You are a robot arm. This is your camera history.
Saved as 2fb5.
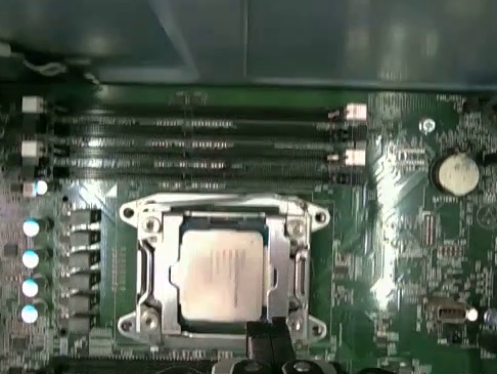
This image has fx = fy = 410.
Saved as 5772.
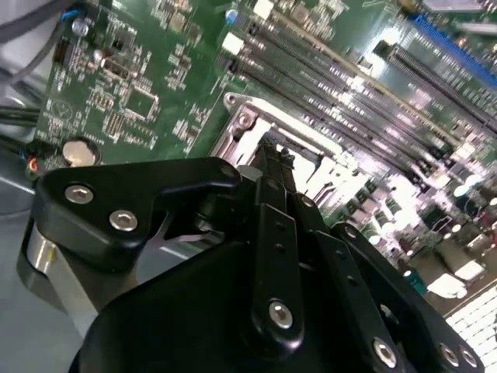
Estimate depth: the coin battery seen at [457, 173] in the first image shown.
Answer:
It's about 19.6cm away.
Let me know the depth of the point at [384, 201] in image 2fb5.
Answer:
20.1cm, roughly.
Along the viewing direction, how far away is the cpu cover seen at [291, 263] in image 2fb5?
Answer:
The depth is 19.5cm.
